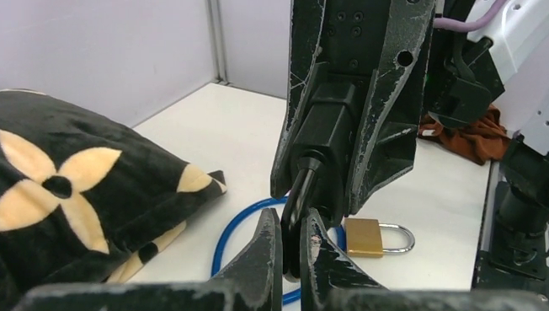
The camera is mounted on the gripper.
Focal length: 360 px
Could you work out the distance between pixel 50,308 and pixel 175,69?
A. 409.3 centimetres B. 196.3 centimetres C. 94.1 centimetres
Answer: C
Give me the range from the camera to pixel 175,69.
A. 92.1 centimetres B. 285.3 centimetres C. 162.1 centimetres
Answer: A
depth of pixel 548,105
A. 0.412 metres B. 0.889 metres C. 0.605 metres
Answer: A
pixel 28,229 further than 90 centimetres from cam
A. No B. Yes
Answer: A
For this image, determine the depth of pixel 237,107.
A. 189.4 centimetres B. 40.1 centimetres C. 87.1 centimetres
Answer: C
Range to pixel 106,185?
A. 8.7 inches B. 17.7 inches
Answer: B
